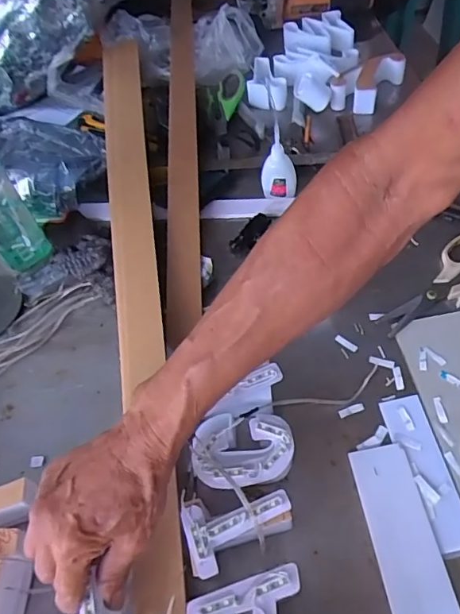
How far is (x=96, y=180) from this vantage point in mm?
689

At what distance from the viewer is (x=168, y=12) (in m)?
0.976

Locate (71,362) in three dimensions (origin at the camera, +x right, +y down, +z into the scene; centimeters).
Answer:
(-17.2, 5.9, 55.3)

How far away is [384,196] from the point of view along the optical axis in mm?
311

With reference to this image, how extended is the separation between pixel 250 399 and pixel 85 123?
517mm

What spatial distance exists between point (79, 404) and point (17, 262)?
8.23 inches

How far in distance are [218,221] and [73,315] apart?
0.216 metres

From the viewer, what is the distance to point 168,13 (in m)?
0.977

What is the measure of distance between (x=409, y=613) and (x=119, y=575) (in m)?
0.221

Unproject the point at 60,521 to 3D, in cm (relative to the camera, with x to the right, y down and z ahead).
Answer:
(-10.6, 13.4, 32.9)

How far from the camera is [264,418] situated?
0.443 m

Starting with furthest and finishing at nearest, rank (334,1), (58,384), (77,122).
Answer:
(334,1)
(77,122)
(58,384)

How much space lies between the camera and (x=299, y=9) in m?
0.874

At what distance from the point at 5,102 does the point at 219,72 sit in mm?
354

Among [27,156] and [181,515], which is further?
[27,156]

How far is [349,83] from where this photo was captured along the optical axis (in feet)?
2.430

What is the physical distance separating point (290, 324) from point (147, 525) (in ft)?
0.555

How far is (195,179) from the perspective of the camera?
0.671 meters

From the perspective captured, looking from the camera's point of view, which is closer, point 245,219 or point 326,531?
point 326,531

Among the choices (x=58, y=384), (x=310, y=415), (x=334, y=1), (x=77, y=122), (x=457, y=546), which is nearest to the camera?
(x=457, y=546)

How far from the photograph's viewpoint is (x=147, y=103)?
742 millimetres

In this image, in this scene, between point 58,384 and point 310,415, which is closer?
point 310,415

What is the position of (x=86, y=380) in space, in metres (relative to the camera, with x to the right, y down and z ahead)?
(-0.151, 0.076, 0.536)
